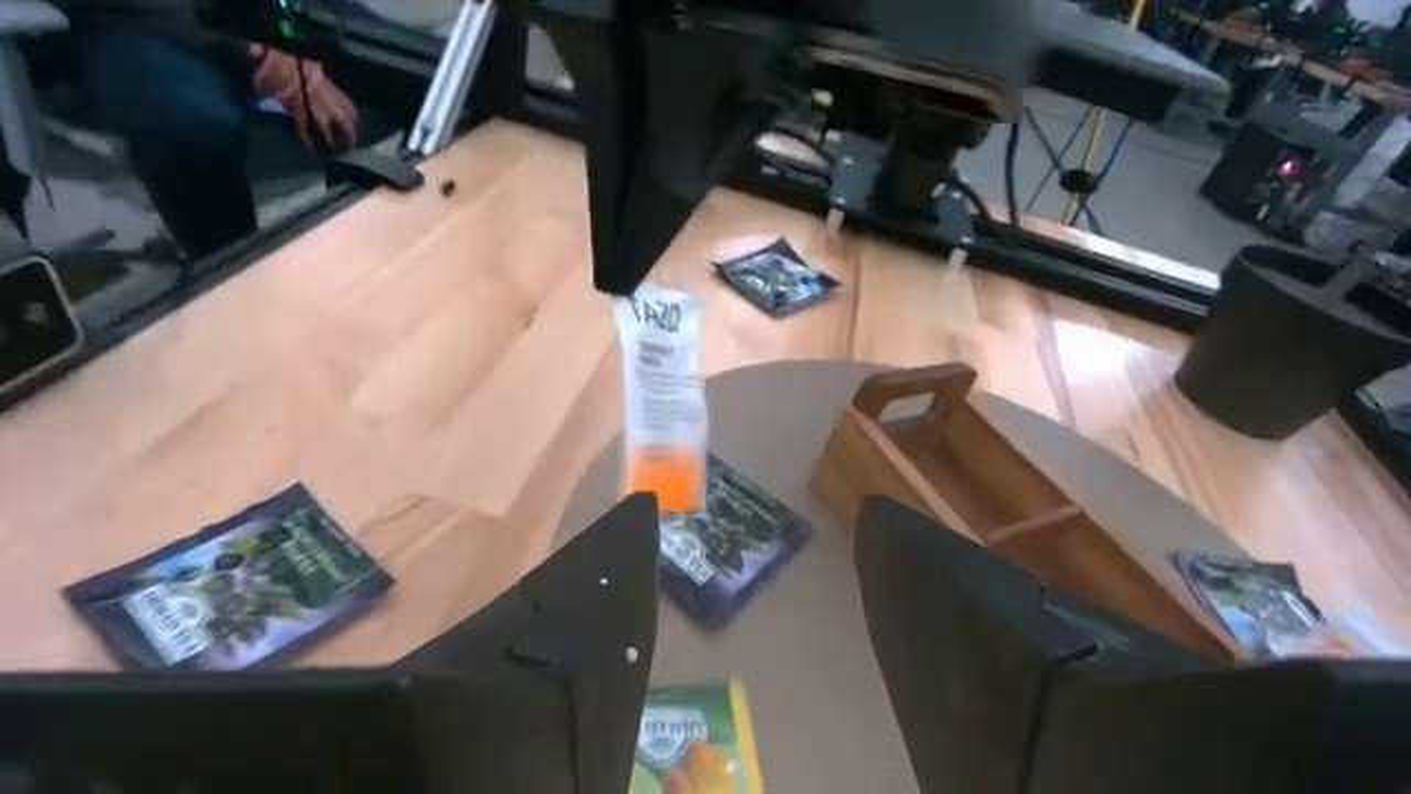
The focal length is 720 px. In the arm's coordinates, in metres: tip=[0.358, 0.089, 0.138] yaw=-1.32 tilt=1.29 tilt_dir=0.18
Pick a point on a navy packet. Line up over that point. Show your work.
Navy packet: pixel (717, 537)
Spot straight below the gripper: below the image
Offset right in the image ≈ 0.031 m
Offset up in the image ≈ 0.128 m
Image right, in the arm's axes = (cos(yaw), sin(yaw)) = (cos(-1.32), sin(-1.32)) = (0.248, -0.969)
Image up, in the arm's axes = (-sin(yaw), cos(yaw)) = (0.969, 0.248)
Move = offset right · image right + offset up · image up = 0.031 · (0.248, -0.969) + 0.128 · (0.969, 0.248) = (0.132, 0.002) m
New position = tip + move = (0.358, 0.089) + (0.132, 0.002) = (0.490, 0.091) m
Length of the move = √(0.132² + 0.002²) = 0.132 m
Lined up already (within 0.02 m)? 0.132 ≥ 0.02, so no
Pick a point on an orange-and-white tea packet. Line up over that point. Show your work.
Orange-and-white tea packet: pixel (658, 398)
Spot straight below the gripper: below the image
Offset right in the image ≈ -0.010 m
Offset up in the image ≈ 0.105 m
Image right, in the arm's axes = (cos(yaw), sin(yaw)) = (cos(-1.32), sin(-1.32)) = (0.248, -0.969)
Image up, in the arm's axes = (-sin(yaw), cos(yaw)) = (0.969, 0.248)
Move = offset right · image right + offset up · image up = -0.010 · (0.248, -0.969) + 0.105 · (0.969, 0.248) = (0.099, 0.036) m
New position = tip + move = (0.358, 0.089) + (0.099, 0.036) = (0.457, 0.125) m
Length of the move = √(0.099² + 0.036²) = 0.105 m
Lined up already (within 0.02 m)? 0.105 ≥ 0.02, so no
